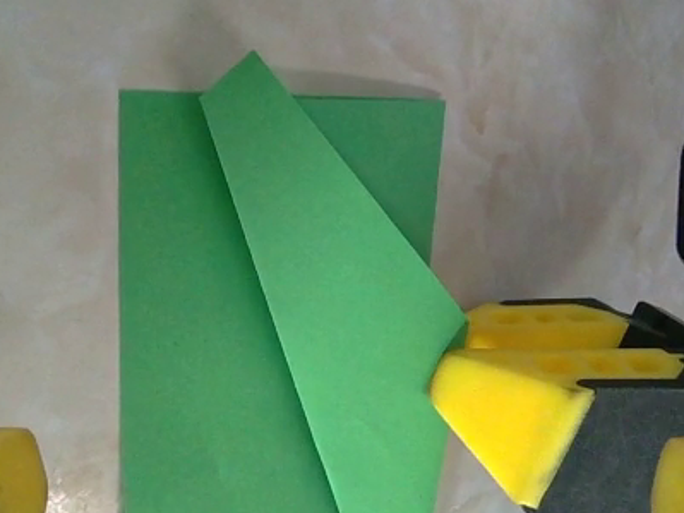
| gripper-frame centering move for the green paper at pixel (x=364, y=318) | right: 0.1 inches / down: 0.9 inches |
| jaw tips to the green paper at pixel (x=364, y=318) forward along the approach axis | 2.8 inches |
